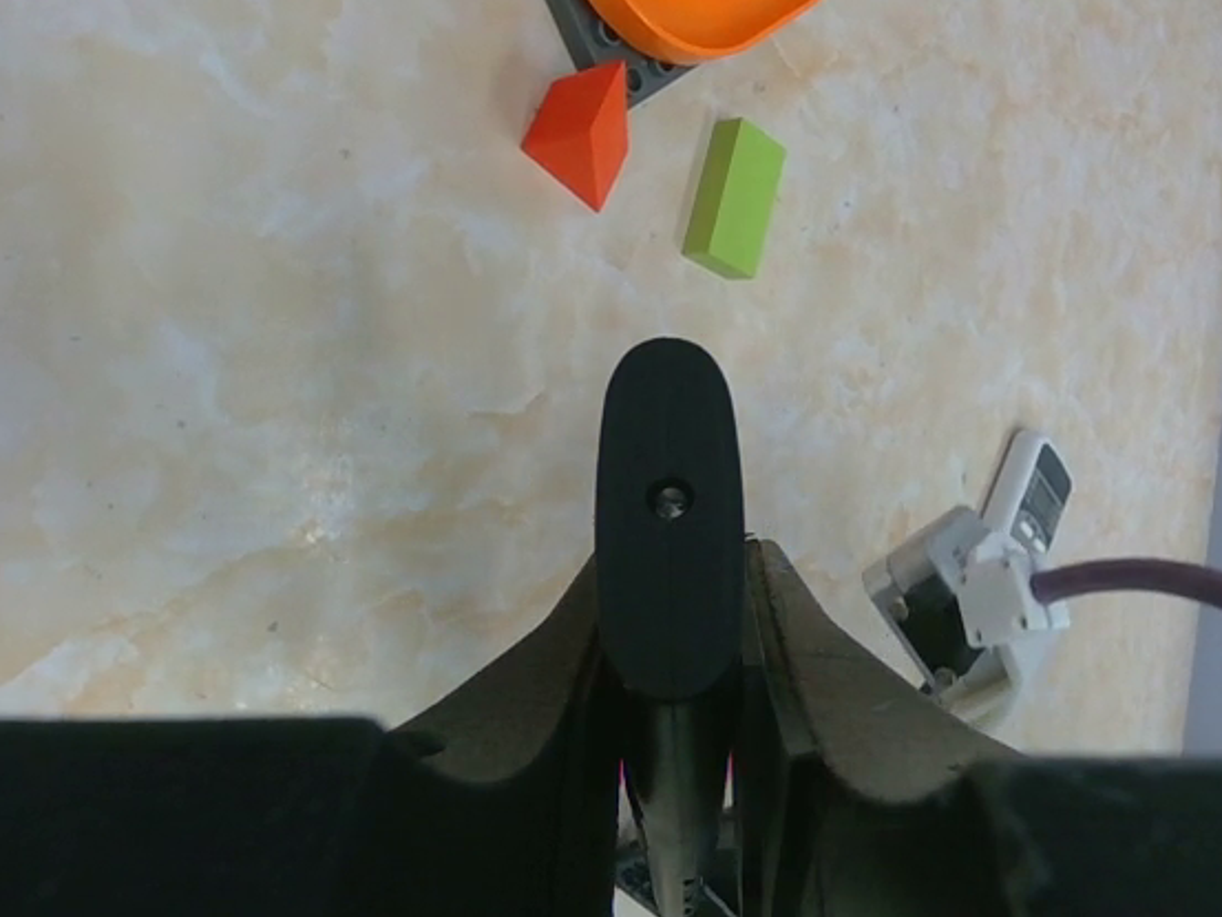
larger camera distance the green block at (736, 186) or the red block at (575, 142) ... green block
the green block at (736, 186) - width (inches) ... 1.1
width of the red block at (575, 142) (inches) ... 1.1
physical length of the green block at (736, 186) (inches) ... 2.1
